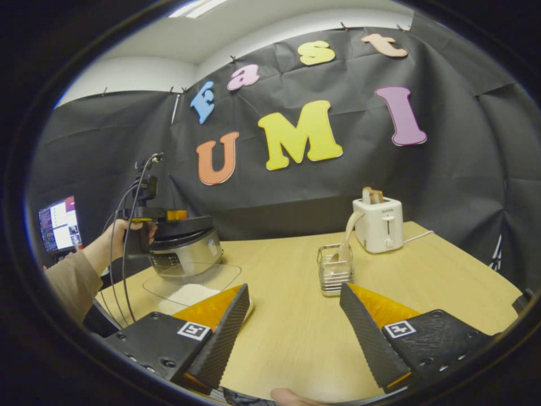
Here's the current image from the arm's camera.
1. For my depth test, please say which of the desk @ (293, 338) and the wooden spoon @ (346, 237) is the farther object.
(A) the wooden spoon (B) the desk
(A)
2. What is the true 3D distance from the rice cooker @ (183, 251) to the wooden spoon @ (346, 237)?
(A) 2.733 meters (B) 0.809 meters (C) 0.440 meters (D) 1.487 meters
(C)
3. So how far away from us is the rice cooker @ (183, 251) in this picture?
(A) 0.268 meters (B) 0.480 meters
(B)
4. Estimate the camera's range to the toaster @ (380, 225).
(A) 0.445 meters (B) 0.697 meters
(A)
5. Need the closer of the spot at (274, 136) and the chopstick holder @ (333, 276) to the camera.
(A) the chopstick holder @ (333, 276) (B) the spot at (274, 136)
(A)
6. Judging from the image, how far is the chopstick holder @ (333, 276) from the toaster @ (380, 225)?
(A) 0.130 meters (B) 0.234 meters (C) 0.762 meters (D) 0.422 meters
(B)
